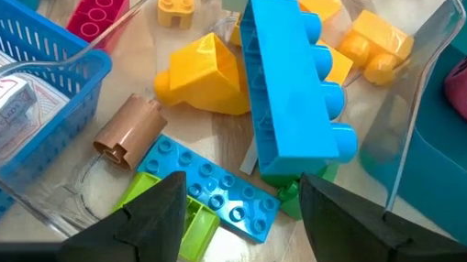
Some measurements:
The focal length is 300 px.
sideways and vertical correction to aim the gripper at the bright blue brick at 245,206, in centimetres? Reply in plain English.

Centering the claw on the bright blue brick at 245,206 means moving it 0.9 cm right and 6.1 cm down.

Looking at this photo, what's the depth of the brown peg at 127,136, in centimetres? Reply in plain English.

The camera is separated from the brown peg at 127,136 by 18.3 cm.

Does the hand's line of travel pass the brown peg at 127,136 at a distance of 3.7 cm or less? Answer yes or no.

No.

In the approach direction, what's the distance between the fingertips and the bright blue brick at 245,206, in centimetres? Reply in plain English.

The along-axis distance from the fingertips to the bright blue brick at 245,206 works out to 7.6 cm.

